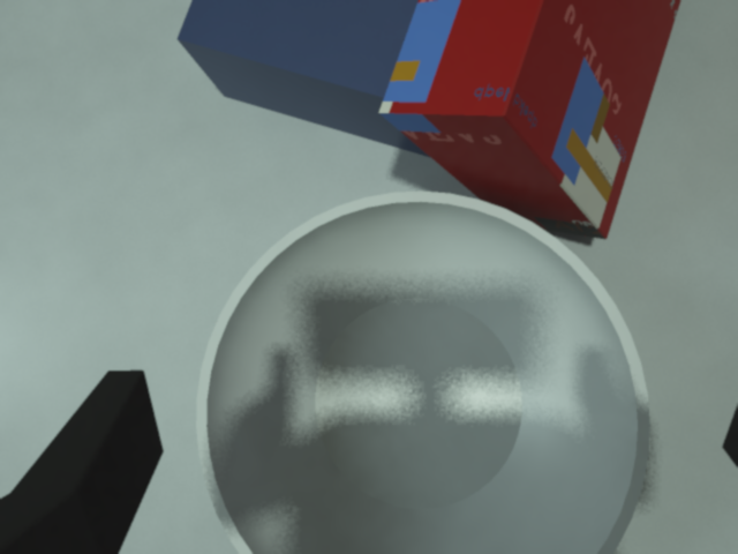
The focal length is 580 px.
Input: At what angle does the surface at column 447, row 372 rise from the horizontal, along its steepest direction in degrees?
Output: 0
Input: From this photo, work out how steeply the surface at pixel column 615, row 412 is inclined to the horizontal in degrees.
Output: 64
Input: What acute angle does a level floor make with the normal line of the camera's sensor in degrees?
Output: 80
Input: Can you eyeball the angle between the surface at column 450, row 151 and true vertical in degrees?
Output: 0
